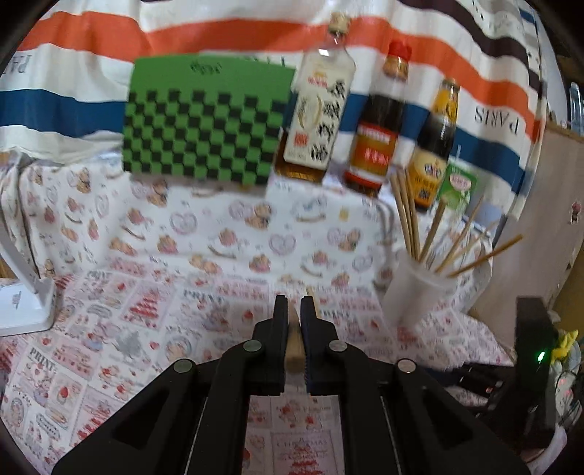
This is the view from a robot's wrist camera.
- Depth to the green checkered box near (204, 117), please. (Unit: millimeters) Tell me briefly.
- 180 mm.
- Where along the depth axis is the green carton near (457, 186), counting from the camera? (Unit: millimeters) Tell me briefly.
- Somewhere near 314 mm.
- Depth estimate for the white plastic cup near (416, 288), please. (Unit: millimeters) Tell me briefly.
- Depth: 261 mm.
- If I'm looking through this camera, how far away is point (407, 344)? (Unit: millimeters) Answer in a sentence.
- Its depth is about 261 mm.
- Would you say point (105, 274) sits under 500 mm away from the camera? (yes/no)
- Yes
- Is the gap between the camera and point (292, 78) smaller than 80 mm? (yes/no)
- No
- Straight-line distance, the green carton near (457, 186) to the green checkered box near (204, 117)? (Unit: millimeters) Answer in a sentence.
- They're about 408 mm apart.
- Point (420, 344) is how far from the camera? (Unit: millimeters) Answer in a sentence.
- It's about 264 mm away.
